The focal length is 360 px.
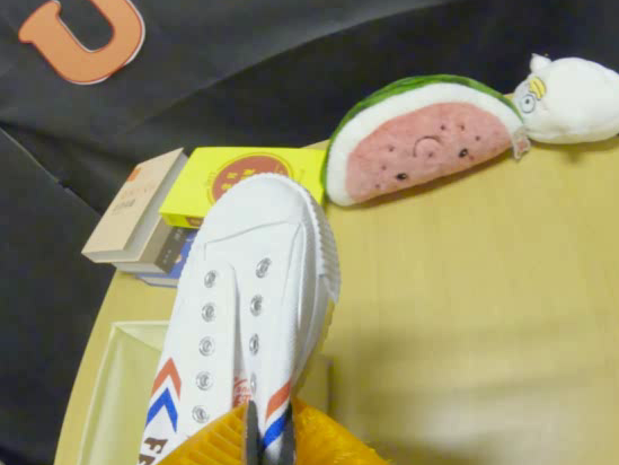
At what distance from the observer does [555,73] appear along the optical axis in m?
0.37

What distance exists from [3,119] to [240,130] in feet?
2.40

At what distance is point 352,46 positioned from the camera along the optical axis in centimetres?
61.9

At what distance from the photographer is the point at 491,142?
0.44 metres

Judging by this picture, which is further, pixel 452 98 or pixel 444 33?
pixel 444 33

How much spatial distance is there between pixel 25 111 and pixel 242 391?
1061 mm

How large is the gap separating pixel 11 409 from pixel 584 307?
1308mm

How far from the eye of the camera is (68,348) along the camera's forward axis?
2.849ft

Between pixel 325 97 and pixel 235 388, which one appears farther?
pixel 325 97

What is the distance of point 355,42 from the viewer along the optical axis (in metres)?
0.61

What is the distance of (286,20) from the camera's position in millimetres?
588

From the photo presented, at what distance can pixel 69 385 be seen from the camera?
2.754ft

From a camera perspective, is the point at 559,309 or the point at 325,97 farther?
the point at 325,97

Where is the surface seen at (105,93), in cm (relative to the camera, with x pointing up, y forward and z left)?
(39.5, 72.0, 48.6)

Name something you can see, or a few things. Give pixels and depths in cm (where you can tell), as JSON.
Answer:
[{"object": "pale storage box", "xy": [113, 391], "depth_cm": 30.3}, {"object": "white sneaker", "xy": [249, 301]}, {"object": "white plush animal", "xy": [575, 99]}, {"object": "wooden table", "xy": [506, 278], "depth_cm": 37.1}, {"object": "watermelon-slice plush", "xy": [424, 137], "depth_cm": 44.5}]

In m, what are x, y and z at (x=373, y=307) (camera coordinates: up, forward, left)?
(-0.103, 0.427, -0.079)

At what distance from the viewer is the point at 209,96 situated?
0.73 meters

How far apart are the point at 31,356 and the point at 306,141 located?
1.02 metres
